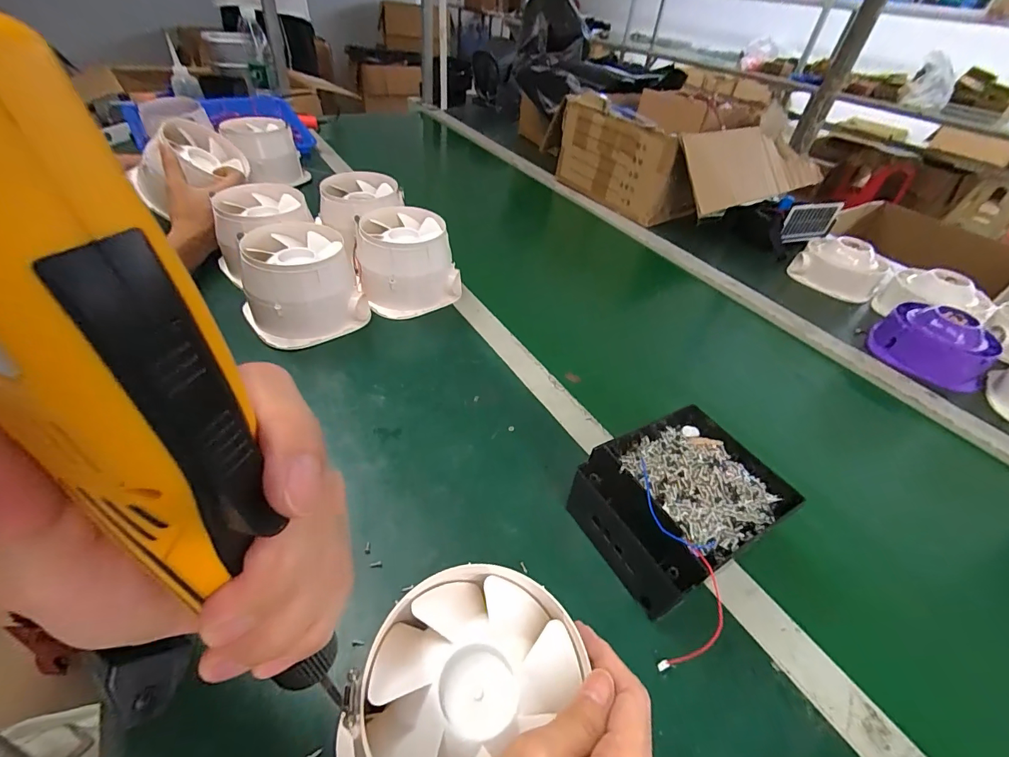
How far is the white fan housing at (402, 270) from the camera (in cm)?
59.8
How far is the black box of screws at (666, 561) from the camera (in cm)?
37.2
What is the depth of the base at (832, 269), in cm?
75.1
